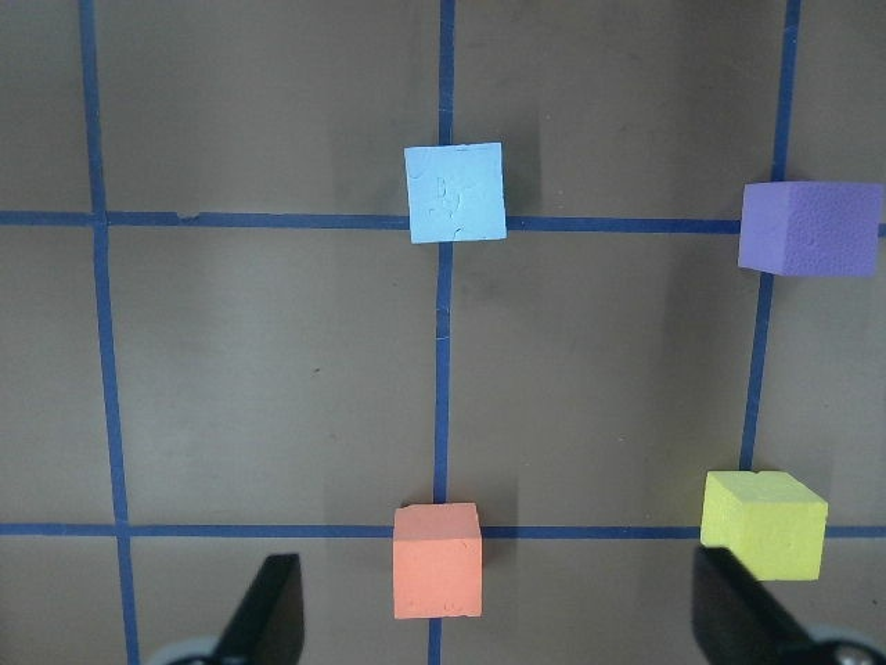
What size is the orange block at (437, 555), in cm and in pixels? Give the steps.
Physical size ≈ 7.9 cm
Endpoints: (437, 504), (437, 618)
Size in the image = 618 - 504 = 114 px
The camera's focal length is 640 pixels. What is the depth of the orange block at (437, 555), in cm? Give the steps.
Distance from the camera = focal length · physical size / size in the image = 640 · 7.9 / 114 = 44.4 cm
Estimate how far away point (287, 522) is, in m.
0.500
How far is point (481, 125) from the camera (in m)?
0.449
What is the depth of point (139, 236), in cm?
45.7
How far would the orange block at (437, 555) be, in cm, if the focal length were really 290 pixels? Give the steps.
Distance from the camera = focal length · physical size / size in the image = 290 · 7.9 / 114 = 20.1 cm
